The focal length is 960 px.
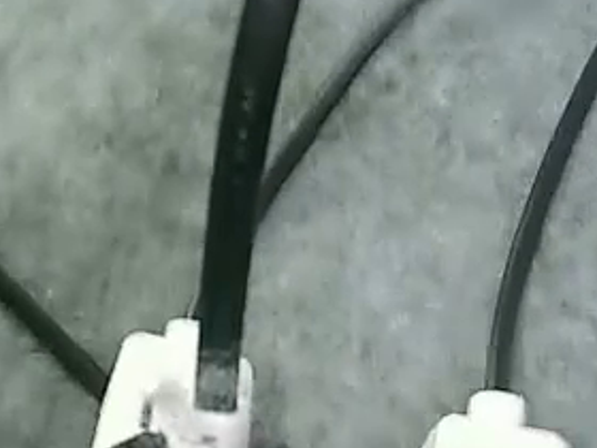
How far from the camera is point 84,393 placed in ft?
0.689

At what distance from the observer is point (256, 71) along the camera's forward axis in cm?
10.8

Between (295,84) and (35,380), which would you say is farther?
(295,84)

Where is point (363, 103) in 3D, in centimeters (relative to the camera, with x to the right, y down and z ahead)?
(1.6, -2.9, 23.9)

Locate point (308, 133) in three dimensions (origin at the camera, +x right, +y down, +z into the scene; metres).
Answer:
(0.002, -0.022, 0.236)

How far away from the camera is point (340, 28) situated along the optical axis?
0.246m

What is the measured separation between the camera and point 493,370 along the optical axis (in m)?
0.215

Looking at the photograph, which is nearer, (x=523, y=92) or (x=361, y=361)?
(x=361, y=361)

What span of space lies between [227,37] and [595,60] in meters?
0.092

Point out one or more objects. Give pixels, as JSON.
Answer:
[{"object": "white plastic plug", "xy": [184, 421]}]

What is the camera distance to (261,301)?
8.66 inches

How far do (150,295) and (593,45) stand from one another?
127 mm

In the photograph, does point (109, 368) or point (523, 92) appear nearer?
point (109, 368)

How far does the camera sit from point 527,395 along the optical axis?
215 mm

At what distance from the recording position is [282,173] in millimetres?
231

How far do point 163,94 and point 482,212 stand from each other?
8.2 cm

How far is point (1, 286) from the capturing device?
215 millimetres

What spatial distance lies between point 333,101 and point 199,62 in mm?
34
